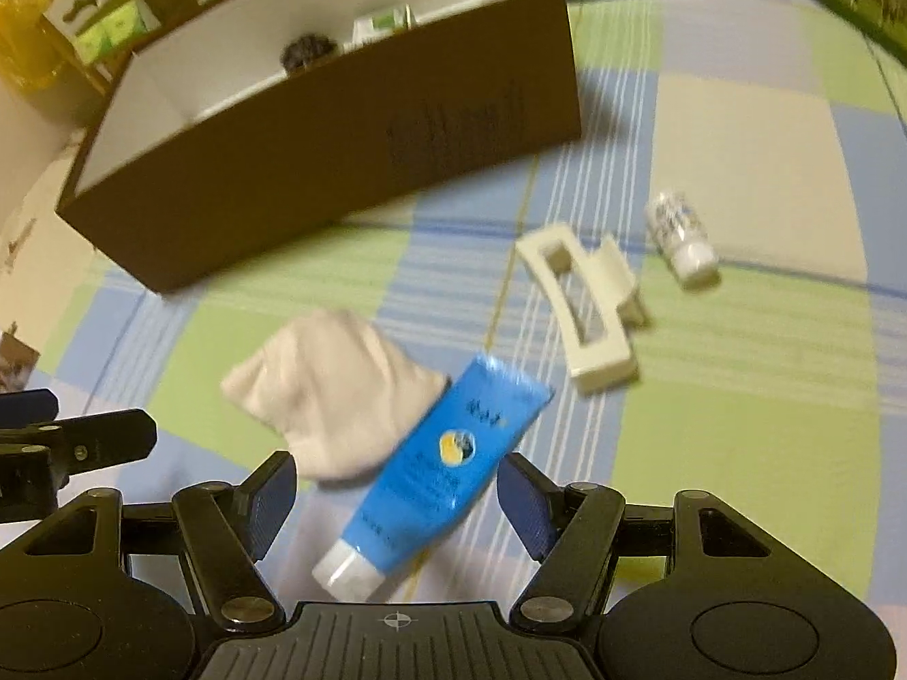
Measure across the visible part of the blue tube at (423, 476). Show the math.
Physical size ≈ 4.4 cm
Edge pixels: (394, 454), (468, 512)
Size in pixels = √((468 − 394)² + (512 − 454)²) = 94 px
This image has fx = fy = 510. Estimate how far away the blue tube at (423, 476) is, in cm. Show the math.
Depth = focal length × physical size / size in pixels = 510 × 4.4 / 94 = 23.9 cm
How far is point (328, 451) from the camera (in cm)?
23.6
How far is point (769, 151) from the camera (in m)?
0.251
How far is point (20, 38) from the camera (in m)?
0.977
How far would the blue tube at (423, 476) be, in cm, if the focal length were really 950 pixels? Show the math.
Depth = focal length × physical size / size in pixels = 950 × 4.4 / 94 = 44.5 cm
